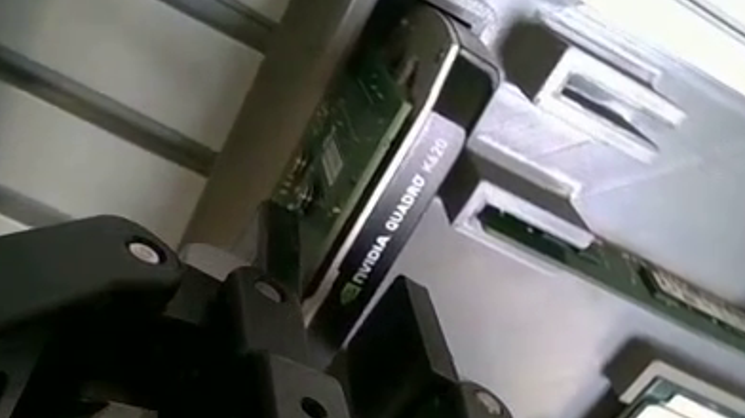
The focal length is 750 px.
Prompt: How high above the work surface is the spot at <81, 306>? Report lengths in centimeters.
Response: 12 cm

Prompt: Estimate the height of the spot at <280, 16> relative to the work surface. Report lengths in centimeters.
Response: 0 cm

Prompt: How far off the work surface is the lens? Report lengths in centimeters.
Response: 20 cm

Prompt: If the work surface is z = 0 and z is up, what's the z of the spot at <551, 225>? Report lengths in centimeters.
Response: 3 cm

